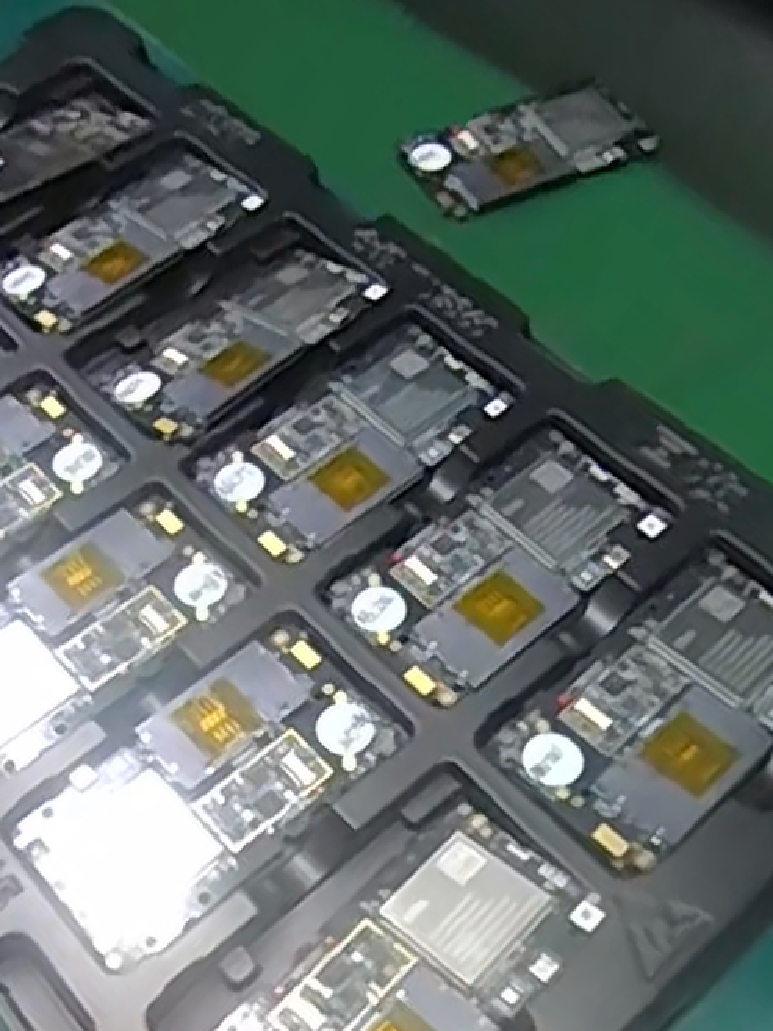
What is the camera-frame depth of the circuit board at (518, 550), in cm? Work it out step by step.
Edge pixels: (379, 655), (606, 467)
Physical size across the view: about 11.3 cm
Size in pixels = sqrt((606 - 379)^2 + (655 - 467)^2) = 295 px
Focal length: about 1210 px
Depth = focal length * physical size / size in pixels = 1210 * 11.3 / 295 = 46.3 cm
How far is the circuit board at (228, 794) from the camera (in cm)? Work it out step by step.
Edge pixels: (63, 909), (338, 672)
Physical size across the view: about 12.5 cm
Size in pixels = sqrt((338 - 63)^2 + (909 - 672)^2) = 363 px
Depth = focal length * physical size / size in pixels = 1210 * 12.5 / 363 = 41.7 cm
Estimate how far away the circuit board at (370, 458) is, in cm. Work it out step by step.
Edge pixels: (237, 517), (465, 361)
Physical size across the view: about 11.4 cm
Size in pixels = sqrt((465 - 237)^2 + (517 - 361)^2) = 276 px
Depth = focal length * physical size / size in pixels = 1210 * 11.4 / 276 = 50.0 cm
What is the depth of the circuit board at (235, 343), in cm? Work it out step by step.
Edge pixels: (126, 413), (332, 257)
Physical size across the view: about 11.3 cm
Size in pixels = sqrt((332 - 126)^2 + (413 - 257)^2) = 258 px
Depth = focal length * physical size / size in pixels = 1210 * 11.3 / 258 = 53.0 cm
